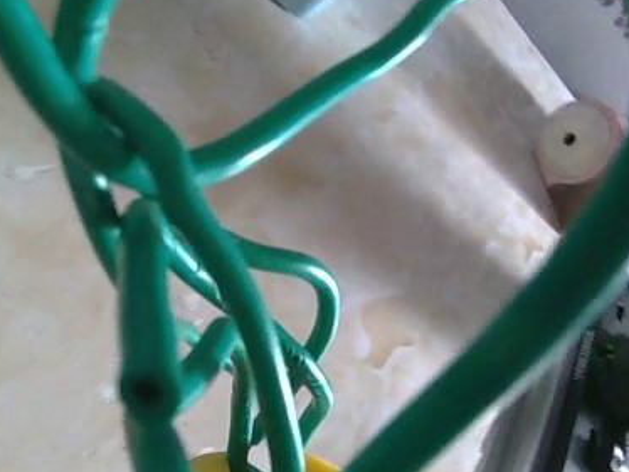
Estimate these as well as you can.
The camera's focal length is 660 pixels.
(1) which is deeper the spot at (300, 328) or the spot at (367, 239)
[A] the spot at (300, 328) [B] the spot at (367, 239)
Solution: B
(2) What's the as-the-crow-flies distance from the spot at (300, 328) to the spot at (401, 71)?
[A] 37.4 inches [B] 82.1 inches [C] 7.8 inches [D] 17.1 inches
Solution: C
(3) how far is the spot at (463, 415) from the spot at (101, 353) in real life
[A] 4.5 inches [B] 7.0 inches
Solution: B
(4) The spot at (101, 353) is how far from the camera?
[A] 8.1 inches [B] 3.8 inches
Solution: A
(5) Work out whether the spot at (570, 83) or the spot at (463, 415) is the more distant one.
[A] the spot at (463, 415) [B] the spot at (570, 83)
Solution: B
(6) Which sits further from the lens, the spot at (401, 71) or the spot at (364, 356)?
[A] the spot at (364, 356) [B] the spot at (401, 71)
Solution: B
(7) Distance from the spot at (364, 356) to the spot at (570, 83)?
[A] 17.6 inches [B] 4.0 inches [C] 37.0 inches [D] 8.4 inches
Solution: A
